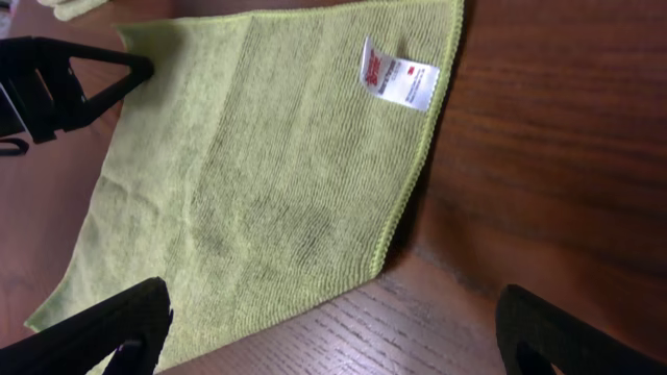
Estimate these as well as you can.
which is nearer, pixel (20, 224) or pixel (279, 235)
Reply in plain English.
Of pixel (279, 235) and pixel (20, 224), the one nearer the lens is pixel (279, 235).

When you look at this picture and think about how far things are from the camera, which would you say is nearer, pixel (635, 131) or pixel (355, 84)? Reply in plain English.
Comparing how far pixel (635, 131) and pixel (355, 84) are from the camera, the nearer is pixel (635, 131).

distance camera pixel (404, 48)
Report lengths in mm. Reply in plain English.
In camera coordinates, pixel (404, 48) has a depth of 164 mm.

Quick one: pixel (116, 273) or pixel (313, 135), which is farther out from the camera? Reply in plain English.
Between pixel (313, 135) and pixel (116, 273), the one lying at greater depth is pixel (116, 273).

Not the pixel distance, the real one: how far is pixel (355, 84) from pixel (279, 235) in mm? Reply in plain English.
The Euclidean distance from pixel (355, 84) to pixel (279, 235) measures 90 mm.

